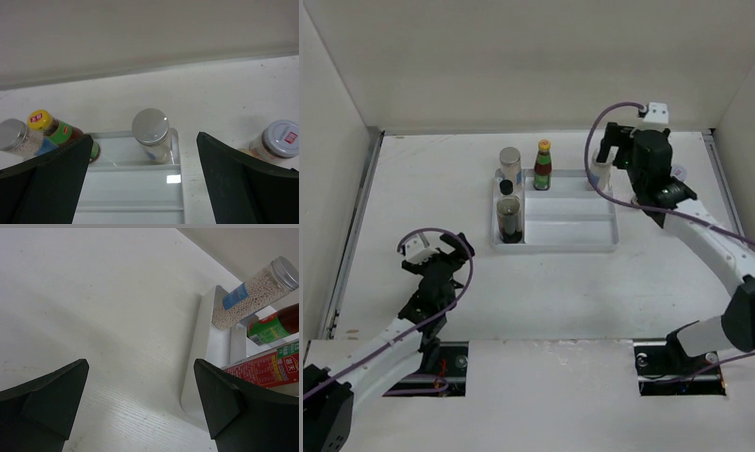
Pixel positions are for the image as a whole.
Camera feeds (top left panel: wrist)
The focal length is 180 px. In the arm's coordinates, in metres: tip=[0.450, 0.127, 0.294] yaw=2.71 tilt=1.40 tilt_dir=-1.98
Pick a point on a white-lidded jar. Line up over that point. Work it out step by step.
White-lidded jar: pixel (280, 140)
Spot straight below the gripper: (170, 187)
Offset right in the image: about 0.190 m
Offset up in the image: about 0.051 m
Image right, in the arm's axes = (cos(yaw), sin(yaw)) = (cos(2.71), sin(2.71)) = (-0.908, 0.418)
Image up, in the arm's axes = (-sin(yaw), cos(yaw)) = (-0.418, -0.908)
Move = offset right * image right + offset up * image up = 0.190 * (-0.908, 0.418) + 0.051 * (-0.418, -0.908) = (-0.194, 0.033) m
Goal = tip + move = (0.450, 0.127) + (-0.194, 0.033) = (0.256, 0.160) m
Length of the move = sqrt((-0.194)^2 + 0.033^2) = 0.197 m
Already lined up (within 0.02 m)? 0.197 >= 0.02, so no
